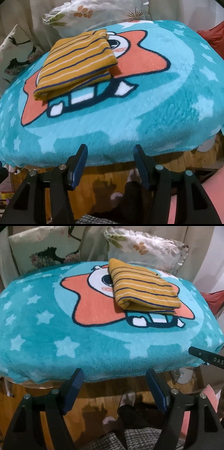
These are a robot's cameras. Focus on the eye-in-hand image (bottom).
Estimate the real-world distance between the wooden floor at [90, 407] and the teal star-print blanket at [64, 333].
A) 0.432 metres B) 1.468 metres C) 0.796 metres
C) 0.796 metres

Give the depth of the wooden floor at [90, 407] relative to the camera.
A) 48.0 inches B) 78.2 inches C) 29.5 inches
C) 29.5 inches

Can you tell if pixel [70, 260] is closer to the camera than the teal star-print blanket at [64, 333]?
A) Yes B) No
B) No

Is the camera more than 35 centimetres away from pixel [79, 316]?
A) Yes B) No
B) No

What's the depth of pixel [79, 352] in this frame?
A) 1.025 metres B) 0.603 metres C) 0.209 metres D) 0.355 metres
C) 0.209 metres

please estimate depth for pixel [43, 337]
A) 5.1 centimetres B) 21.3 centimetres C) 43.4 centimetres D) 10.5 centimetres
B) 21.3 centimetres

